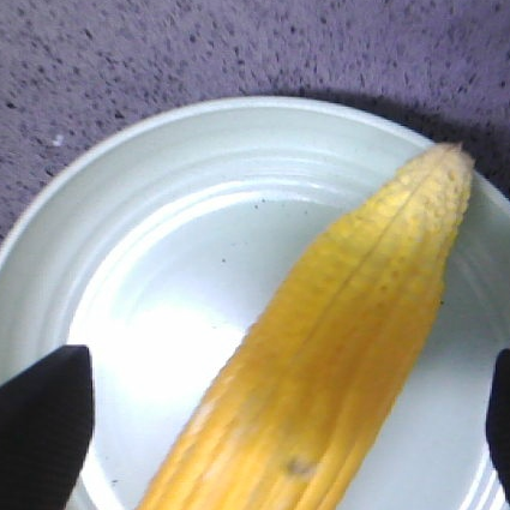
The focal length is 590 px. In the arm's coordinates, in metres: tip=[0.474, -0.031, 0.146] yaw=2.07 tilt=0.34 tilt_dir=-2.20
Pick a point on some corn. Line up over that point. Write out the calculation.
Corn: at (264, 460)
Spot straight below the gripper: (308, 368)
Offset right in the picture ≈ -0.009 m
Offset up in the picture ≈ -0.021 m
Picture right, in the arm's axes = (cos(yaw), sin(yaw)) = (cos(2.07), sin(2.07)) = (-0.479, 0.878)
Picture up, in the arm's axes = (-sin(yaw), cos(yaw)) = (-0.878, -0.479)
Move = offset right · picture right + offset up · picture up = -0.009 · (-0.479, 0.878) + (-0.021) · (-0.878, -0.479) = (0.023, 0.002) m
Goal = tip + move = (0.474, -0.031) + (0.023, 0.002) = (0.497, -0.029) m
Distance to move = √(0.023² + 0.002²) = 0.023 m
Lined up before moving (within 0.02 m)? 0.023 ≥ 0.02, so no
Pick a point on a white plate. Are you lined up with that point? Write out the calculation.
White plate: at (155, 249)
Spot straight below the gripper: (308, 368)
Offset right in the picture ≈ -0.060 m
Offset up in the picture ≈ 0.021 m
Picture right, in the arm's axes = (cos(yaw), sin(yaw)) = (cos(2.07), sin(2.07)) = (-0.479, 0.878)
Picture up, in the arm's axes = (-sin(yaw), cos(yaw)) = (-0.878, -0.479)
Move = offset right · picture right + offset up · picture up = -0.060 · (-0.479, 0.878) + 0.021 · (-0.878, -0.479) = (0.010, -0.063) m
Goal = tip + move = (0.474, -0.031) + (0.010, -0.063) = (0.484, -0.094) m
Distance to move = √(0.010² + (-0.063)²) = 0.064 m
Lined up (within 0.02 m)? 0.064 ≥ 0.02, so no
